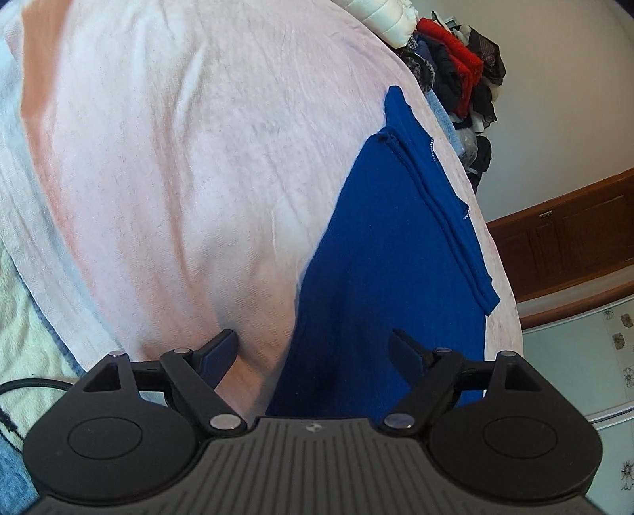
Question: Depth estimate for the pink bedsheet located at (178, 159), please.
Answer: About 134 millimeters

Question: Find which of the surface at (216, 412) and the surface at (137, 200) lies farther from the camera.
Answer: The surface at (137, 200)

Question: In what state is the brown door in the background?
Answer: The brown door appears to be shut.

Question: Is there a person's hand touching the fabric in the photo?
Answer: No, there is not.

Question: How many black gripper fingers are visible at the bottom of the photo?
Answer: Two fingers.

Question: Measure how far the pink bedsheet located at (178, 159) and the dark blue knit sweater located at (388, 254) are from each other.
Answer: About 193 millimeters

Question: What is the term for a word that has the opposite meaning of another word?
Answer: Such a word is called an antonym.

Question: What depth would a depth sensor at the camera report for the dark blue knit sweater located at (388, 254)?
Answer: About 263 millimeters

